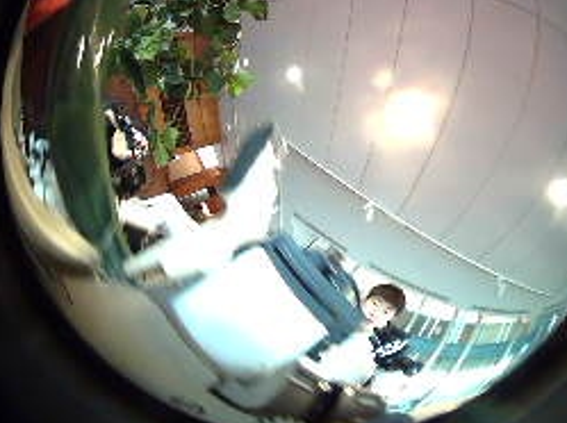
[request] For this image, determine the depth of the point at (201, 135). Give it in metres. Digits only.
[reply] 6.30
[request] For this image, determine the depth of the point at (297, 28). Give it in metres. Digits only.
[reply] 1.35
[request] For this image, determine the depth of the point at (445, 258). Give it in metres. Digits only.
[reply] 1.54
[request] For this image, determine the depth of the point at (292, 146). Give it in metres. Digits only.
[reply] 2.85
